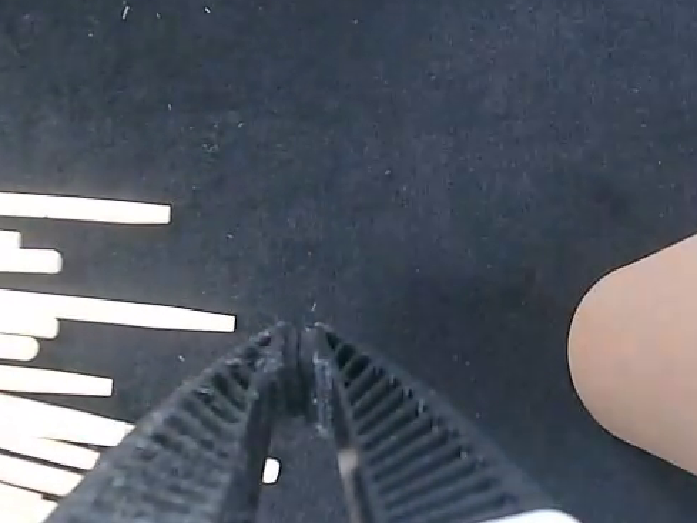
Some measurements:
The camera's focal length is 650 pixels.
camera depth of the spot at pixel (384, 297): 17 centimeters
the spot at pixel (160, 53) camera range: 18 centimeters
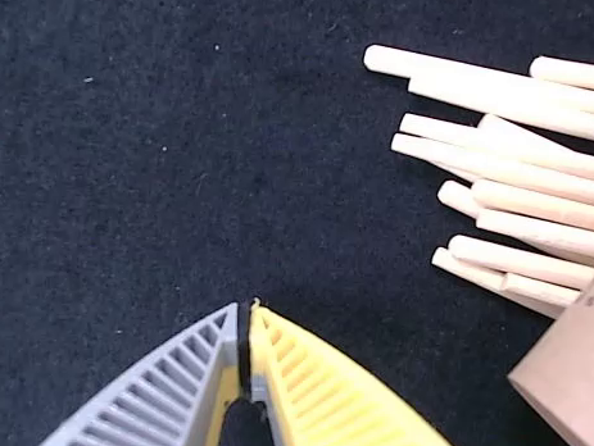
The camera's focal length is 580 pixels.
camera depth of the spot at pixel (21, 242): 13 centimeters
the spot at pixel (139, 310) camera range: 13 centimeters
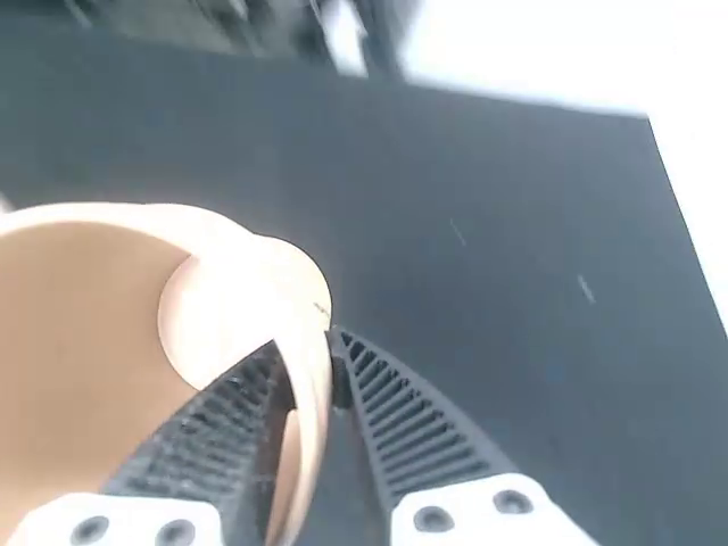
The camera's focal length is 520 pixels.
camera depth of the spot at pixel (447, 512): 8 centimeters
the spot at pixel (549, 180) camera range: 46 centimeters
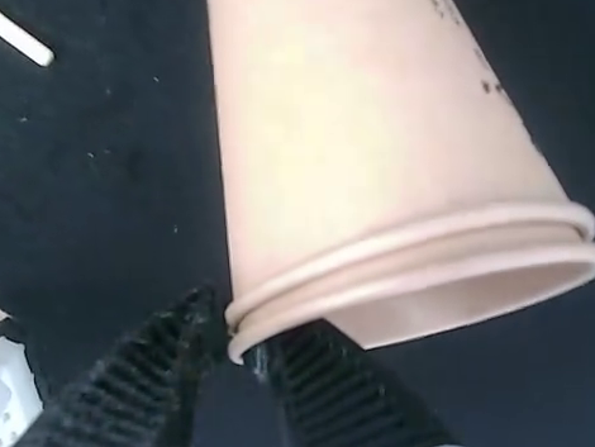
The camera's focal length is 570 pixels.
camera depth of the spot at pixel (20, 18): 17 centimeters
the spot at pixel (6, 243) camera range: 21 centimeters
